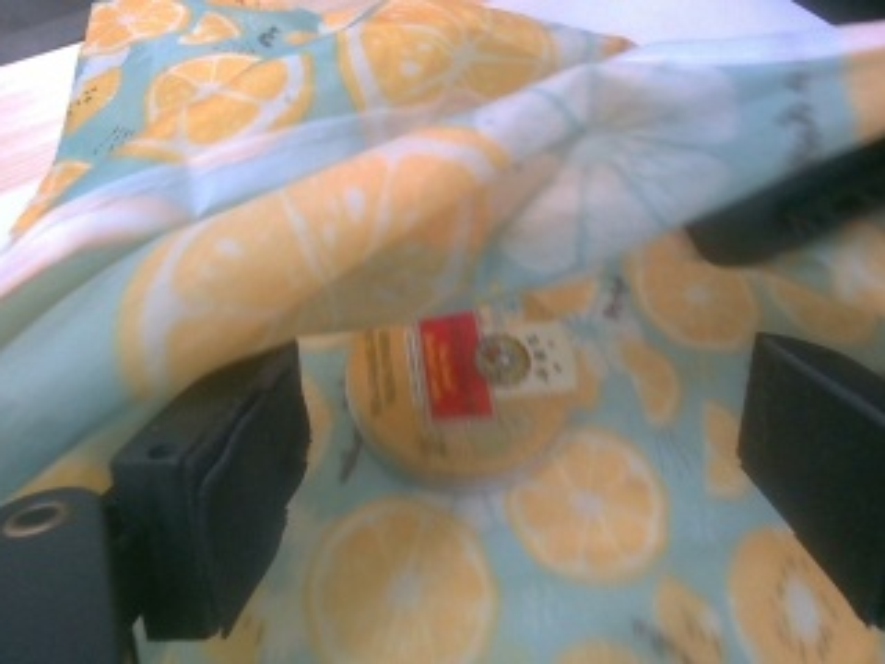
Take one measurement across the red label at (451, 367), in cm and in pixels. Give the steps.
True size ≈ 1.7 cm
Edge pixels: (425, 372), (477, 364)
Size in the image = √((477 − 425)² + (372 − 364)²) = 53 px
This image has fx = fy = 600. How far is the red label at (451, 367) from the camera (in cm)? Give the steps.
Distance from the camera = focal length × true size / size in the image = 600 × 1.7 / 53 = 19.2 cm
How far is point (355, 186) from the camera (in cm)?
8.3
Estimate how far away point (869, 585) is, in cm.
7.1
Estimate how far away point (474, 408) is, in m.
0.193
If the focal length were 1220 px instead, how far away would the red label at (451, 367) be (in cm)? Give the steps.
Distance from the camera = focal length × true size / size in the image = 1220 × 1.7 / 53 = 39.1 cm
